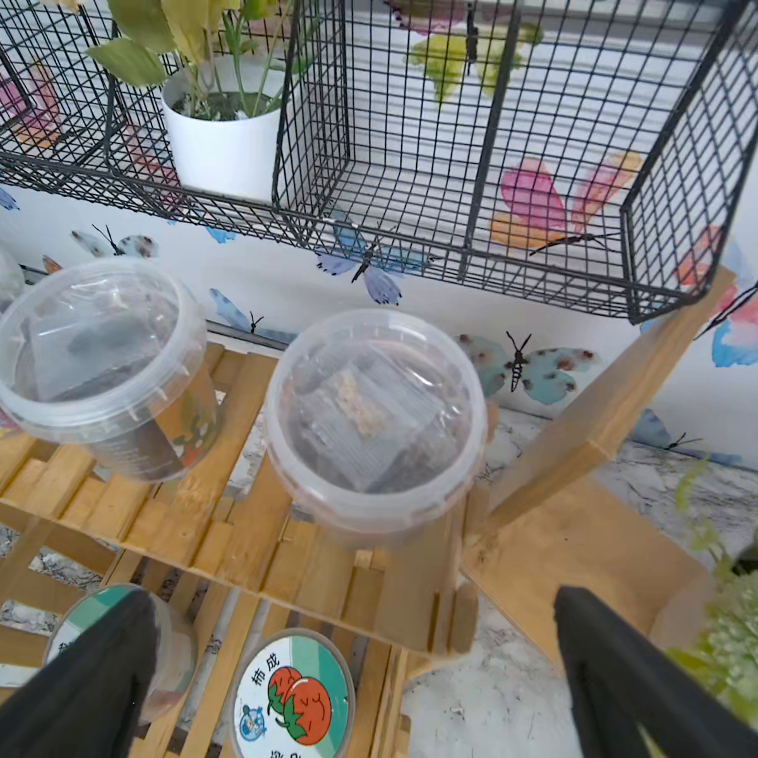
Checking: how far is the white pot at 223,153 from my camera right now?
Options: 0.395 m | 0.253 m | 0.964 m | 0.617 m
0.253 m
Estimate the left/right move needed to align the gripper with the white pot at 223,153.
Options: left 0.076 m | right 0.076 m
left 0.076 m
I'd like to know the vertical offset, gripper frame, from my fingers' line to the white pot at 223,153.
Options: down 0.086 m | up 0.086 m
up 0.086 m
